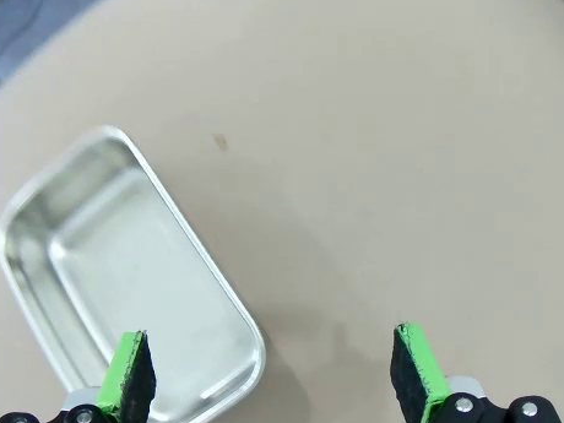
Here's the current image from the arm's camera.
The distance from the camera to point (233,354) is 0.29 metres.
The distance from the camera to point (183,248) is 0.31 metres.
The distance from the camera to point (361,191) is 0.30 metres.
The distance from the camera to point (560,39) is 0.29 metres.
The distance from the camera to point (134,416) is 0.11 metres.
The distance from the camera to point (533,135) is 0.29 metres.
